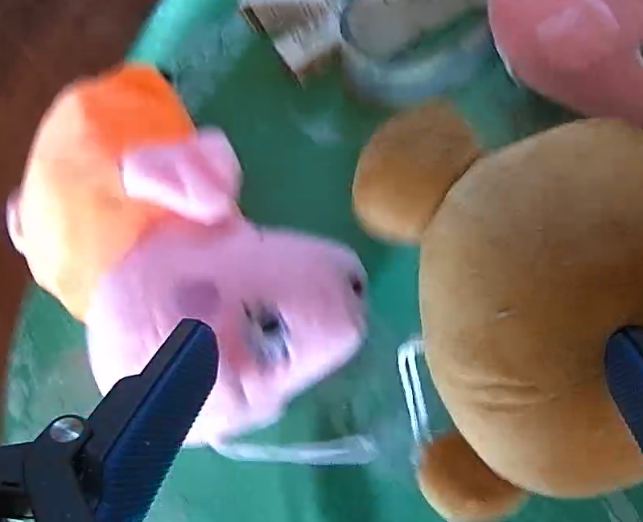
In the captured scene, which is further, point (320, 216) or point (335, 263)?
point (320, 216)

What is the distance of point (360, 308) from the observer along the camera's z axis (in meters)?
0.191

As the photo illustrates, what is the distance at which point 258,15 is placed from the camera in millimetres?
282

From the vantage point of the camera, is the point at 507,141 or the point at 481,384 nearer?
the point at 481,384

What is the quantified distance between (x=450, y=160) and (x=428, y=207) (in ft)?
0.046

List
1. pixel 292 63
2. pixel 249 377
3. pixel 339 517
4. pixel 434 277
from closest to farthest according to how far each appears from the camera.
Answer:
pixel 434 277 < pixel 249 377 < pixel 339 517 < pixel 292 63

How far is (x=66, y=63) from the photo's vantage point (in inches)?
44.48

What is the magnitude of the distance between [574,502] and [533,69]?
0.585 ft

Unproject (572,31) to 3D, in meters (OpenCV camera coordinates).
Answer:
(0.091, -0.083, 0.150)

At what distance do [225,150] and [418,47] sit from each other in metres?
0.132

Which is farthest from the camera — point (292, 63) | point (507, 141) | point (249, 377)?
point (292, 63)

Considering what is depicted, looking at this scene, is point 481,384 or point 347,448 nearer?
point 481,384

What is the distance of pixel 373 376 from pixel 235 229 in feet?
0.272

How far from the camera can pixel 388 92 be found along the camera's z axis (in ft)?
0.754

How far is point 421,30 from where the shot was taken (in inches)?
10.01

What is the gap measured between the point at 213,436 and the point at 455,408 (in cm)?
9.2

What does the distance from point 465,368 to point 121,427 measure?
79 mm

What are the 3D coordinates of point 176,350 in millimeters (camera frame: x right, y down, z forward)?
(-32, 20, 105)

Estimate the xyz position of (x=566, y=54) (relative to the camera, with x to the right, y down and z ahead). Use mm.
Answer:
(89, -75, 154)

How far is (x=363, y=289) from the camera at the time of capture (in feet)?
0.643

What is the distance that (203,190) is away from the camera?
0.186 m

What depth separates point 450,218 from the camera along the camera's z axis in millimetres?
122

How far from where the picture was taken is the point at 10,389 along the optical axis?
0.296 metres
